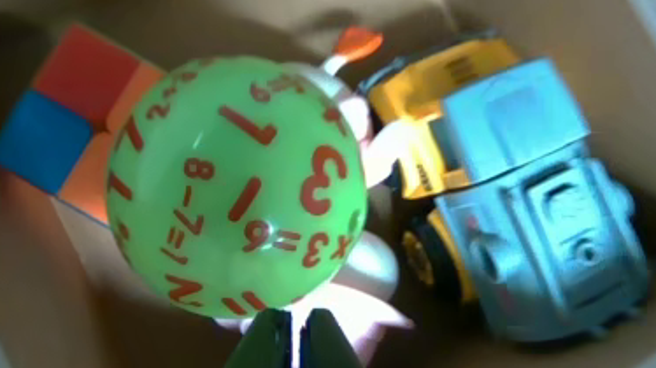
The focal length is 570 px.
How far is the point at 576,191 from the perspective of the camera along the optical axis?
6.59 inches

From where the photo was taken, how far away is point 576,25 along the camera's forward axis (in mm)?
176

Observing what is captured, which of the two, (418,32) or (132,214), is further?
(418,32)

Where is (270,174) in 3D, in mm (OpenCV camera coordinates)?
(-12, -2, 116)

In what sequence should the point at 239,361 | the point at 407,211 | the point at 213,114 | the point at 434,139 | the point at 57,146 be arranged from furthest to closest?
the point at 407,211 > the point at 434,139 > the point at 57,146 > the point at 213,114 > the point at 239,361

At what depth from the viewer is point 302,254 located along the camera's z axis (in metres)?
0.122

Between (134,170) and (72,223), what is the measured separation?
0.114 m

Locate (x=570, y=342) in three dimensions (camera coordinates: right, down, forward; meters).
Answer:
(0.071, 0.046, 0.176)

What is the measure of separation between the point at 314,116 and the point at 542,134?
78 mm

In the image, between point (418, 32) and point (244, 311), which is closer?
point (244, 311)

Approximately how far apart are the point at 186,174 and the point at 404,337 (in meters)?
0.137

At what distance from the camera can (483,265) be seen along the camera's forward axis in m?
0.180

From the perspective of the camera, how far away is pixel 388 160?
0.189 m

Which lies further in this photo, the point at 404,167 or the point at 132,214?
the point at 404,167

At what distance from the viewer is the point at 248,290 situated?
0.396 ft

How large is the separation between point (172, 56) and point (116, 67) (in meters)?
0.058

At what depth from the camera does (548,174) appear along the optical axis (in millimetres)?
170

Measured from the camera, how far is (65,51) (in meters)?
0.163

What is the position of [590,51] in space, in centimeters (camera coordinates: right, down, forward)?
(8.0, -4.1, 17.7)

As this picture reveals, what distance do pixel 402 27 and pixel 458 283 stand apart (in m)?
0.107

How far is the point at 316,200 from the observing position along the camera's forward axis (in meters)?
0.121

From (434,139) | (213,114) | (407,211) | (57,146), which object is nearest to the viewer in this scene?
(213,114)

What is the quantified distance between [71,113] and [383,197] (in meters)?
0.117
